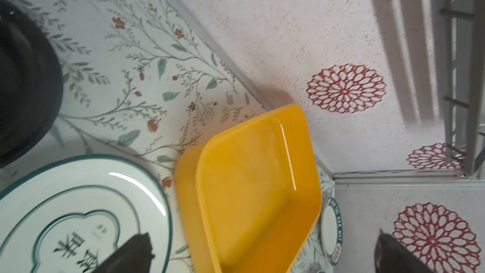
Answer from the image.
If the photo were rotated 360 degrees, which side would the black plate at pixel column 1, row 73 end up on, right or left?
left
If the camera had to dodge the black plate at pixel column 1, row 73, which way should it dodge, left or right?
right
